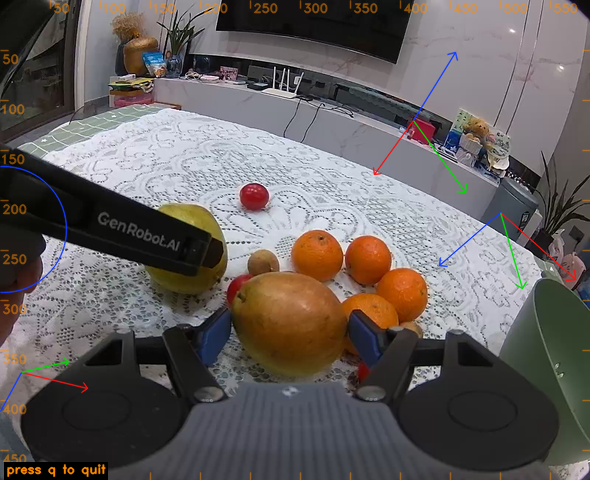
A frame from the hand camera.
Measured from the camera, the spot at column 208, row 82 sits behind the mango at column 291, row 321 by 1.4 m.
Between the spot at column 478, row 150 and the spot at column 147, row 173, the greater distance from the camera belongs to the spot at column 478, row 150.
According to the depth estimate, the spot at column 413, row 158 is 1.4 m from the camera.
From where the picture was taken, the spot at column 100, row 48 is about 1.6 m away.
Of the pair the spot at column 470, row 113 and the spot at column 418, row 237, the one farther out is the spot at column 470, row 113.
